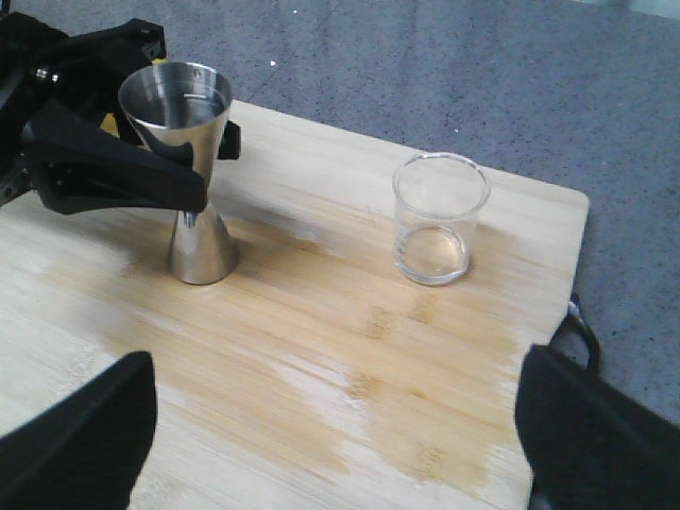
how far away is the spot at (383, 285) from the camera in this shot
11.7 in
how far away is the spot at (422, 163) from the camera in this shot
11.1 in
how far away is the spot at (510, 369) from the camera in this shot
10.3 in
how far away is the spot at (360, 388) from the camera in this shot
10.1 in
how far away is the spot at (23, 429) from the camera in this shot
3.2 in
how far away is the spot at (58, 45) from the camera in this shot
9.8 in
